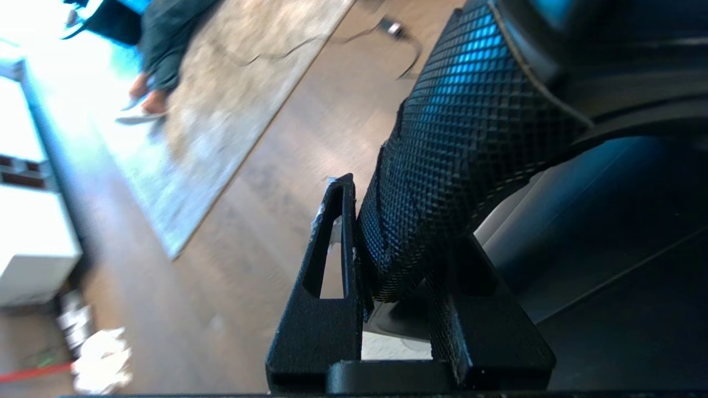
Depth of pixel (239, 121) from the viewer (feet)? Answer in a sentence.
The distance from the camera to pixel (239, 121) is 6.0 ft.
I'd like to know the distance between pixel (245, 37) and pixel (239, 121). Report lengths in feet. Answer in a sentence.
The real-world distance between pixel (245, 37) and pixel (239, 121) is approximately 1.6 ft.
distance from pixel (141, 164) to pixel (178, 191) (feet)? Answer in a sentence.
The vector from pixel (141, 164) to pixel (178, 191) has a length of 1.4 ft.
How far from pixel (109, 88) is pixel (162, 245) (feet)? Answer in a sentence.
distance from pixel (162, 245) to pixel (109, 88) is roughly 4.6 ft
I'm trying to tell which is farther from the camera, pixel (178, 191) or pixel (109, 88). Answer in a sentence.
Of the pair pixel (178, 191) and pixel (109, 88), the one farther out is pixel (109, 88).
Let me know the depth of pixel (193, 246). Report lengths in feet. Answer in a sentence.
The camera depth at pixel (193, 246) is 6.1 ft.
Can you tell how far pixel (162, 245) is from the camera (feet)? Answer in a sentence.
From the look of it, pixel (162, 245) is 6.5 ft from the camera.
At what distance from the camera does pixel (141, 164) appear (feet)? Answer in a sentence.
Relative to the camera, pixel (141, 164) sits at a depth of 7.2 ft.
